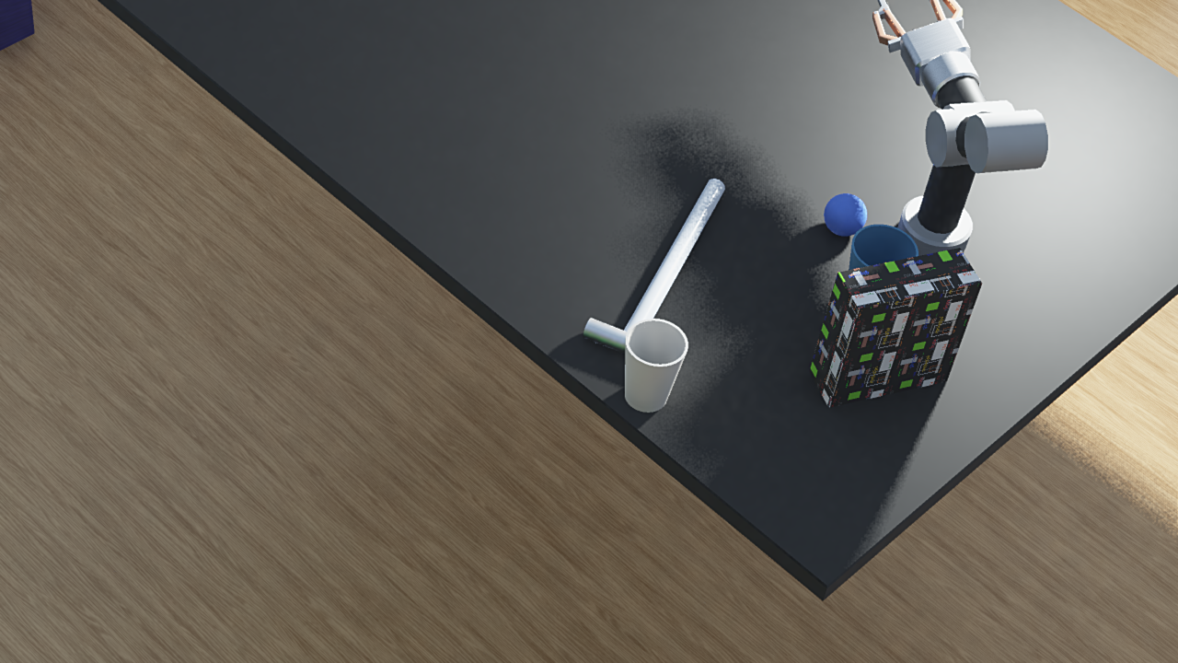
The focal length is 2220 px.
Tell me how far into the scene the ball at <845, 215> sits, measured from the camera.
[a] 2.91 m
[b] 4.22 m
[c] 2.00 m

[a]

Tell me how far into the scene the box at <894, 326> sits, measured from the camera.
[a] 2.66 m
[b] 1.25 m
[c] 5.67 m

[a]

Tell me how far into the scene the hammer at <664, 273> sits, measured from the camera.
[a] 0.39 m
[b] 0.75 m
[c] 1.46 m
[d] 2.83 m

[d]

Tell me how far into the scene the cup at <652, 363> sits, measured from the camera.
[a] 5.77 m
[b] 2.72 m
[c] 1.28 m
[d] 0.60 m

[b]

Tell me how far into the scene the point at <932, 329> sits, measured from the camera.
[a] 4.62 m
[b] 2.70 m

[b]

Tell me how far into the scene the point at <217, 240> sits, measured from the camera.
[a] 1.95 m
[b] 4.03 m
[c] 8.31 m

[b]

Could you estimate how far the point at <1037, 606> is from the camera?
[a] 1.74 m
[b] 3.69 m

[b]

Estimate how far from the lens the point at <925, 378> is.
[a] 5.53 m
[b] 2.77 m
[c] 1.39 m
[d] 11.04 m

[b]

